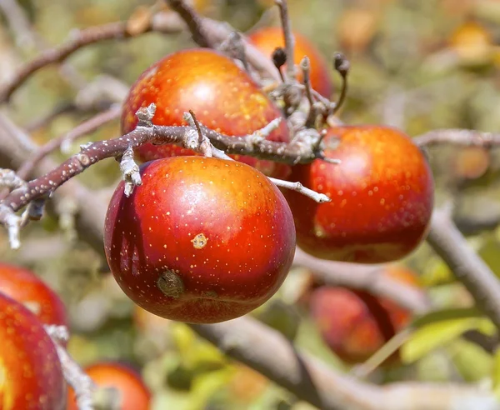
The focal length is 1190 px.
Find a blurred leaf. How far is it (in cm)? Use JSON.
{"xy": [442, 331], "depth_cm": 72.0}
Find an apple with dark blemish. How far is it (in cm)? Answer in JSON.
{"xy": [199, 239], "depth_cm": 43.5}
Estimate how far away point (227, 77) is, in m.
0.510
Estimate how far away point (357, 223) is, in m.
0.533
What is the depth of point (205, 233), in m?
0.435
